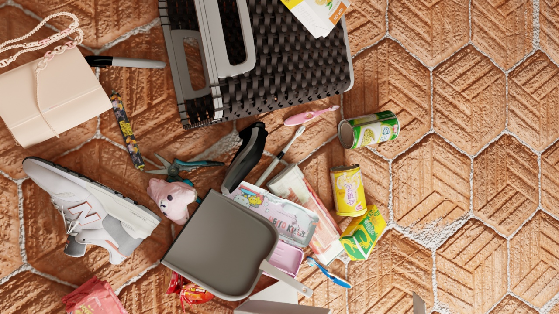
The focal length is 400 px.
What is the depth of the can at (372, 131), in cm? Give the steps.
Opposite edges: (338, 136), (399, 123)
Physical size ≈ 13.8 cm
Size in pixels = √((399 - 338)² + (136 - 123)²) = 62 px
Depth = focal length · physical size / size in pixels = 400 · 13.8 / 62 = 89.0 cm
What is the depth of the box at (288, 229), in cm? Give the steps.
Opposite edges: (225, 195), (313, 234)
Physical size ≈ 19.0 cm
Size in pixels = √((313 - 225)² + (234 - 195)²) = 96 px
Depth = focal length · physical size / size in pixels = 400 · 19.0 / 96 = 79.2 cm
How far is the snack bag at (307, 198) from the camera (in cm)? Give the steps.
Opposite edges: (279, 172), (338, 256)
Physical size ≈ 21.8 cm
Size in pixels = √((338 - 279)² + (256 - 172)²) = 103 px
Depth = focal length · physical size / size in pixels = 400 · 21.8 / 103 = 84.7 cm
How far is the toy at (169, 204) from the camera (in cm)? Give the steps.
Opposite edges: (149, 180), (196, 200)
Physical size ≈ 9.3 cm
Size in pixels = √((196 - 149)² + (200 - 180)²) = 51 px
Depth = focal length · physical size / size in pixels = 400 · 9.3 / 51 = 72.9 cm
